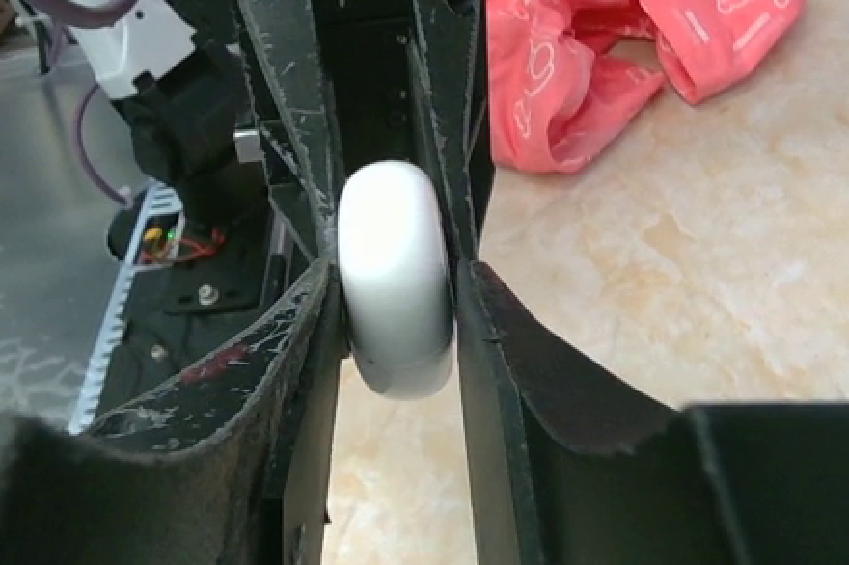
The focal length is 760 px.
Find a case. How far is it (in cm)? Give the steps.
Location: (394, 253)
Opposite edges: (379, 163), (412, 398)
Size in the image = √((412 − 379)² + (398 − 163)²) = 237 px
Actual size ≈ 4.5 cm
Depth = focal length × actual size / size in the image = 760 × 4.5 / 237 = 14.4 cm
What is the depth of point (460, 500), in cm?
40.9
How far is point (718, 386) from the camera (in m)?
0.42
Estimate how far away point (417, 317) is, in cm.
13.5
